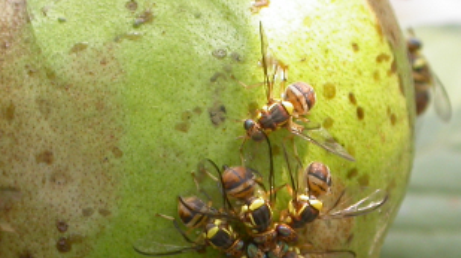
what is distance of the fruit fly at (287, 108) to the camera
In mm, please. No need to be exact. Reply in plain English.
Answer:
The estimated depth of the fruit fly at (287, 108) from the camera is 123 mm.
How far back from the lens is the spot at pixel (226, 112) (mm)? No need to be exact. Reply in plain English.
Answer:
The z-distance from the camera to the spot at pixel (226, 112) is 125 mm.
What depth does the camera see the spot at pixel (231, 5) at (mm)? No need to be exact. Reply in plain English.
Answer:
The range from the camera to the spot at pixel (231, 5) is 126 mm.
